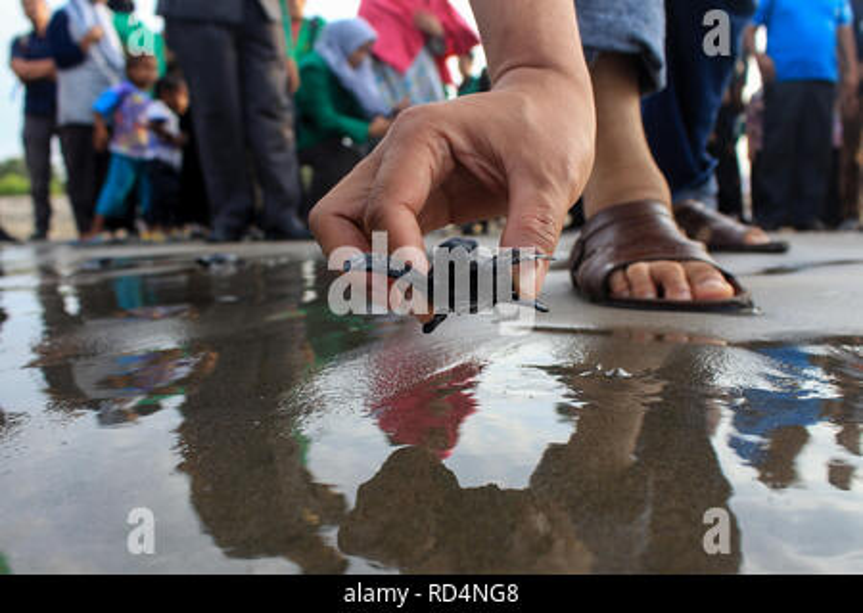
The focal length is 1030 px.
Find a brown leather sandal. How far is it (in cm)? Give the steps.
Location: (641, 246)
Opposite edges: (580, 238), (748, 294)
Size in the image = √((748 − 580)² + (294 − 238)²) = 177 px
Actual size ≈ 12.5 cm
Depth = focal length × actual size ÷ size in the image = 1030 × 12.5 ÷ 177 = 72.7 cm
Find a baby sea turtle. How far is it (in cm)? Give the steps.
Location: (455, 295)
Opposite edges: (344, 269), (547, 307)
Size in the image = √((547 − 344)² + (307 − 269)²) = 207 px
Actual size ≈ 9.0 cm
Depth = focal length × actual size ÷ size in the image = 1030 × 9.0 ÷ 207 = 44.8 cm
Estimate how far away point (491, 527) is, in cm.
36.2
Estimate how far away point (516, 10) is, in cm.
51.8
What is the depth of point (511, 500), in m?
0.38
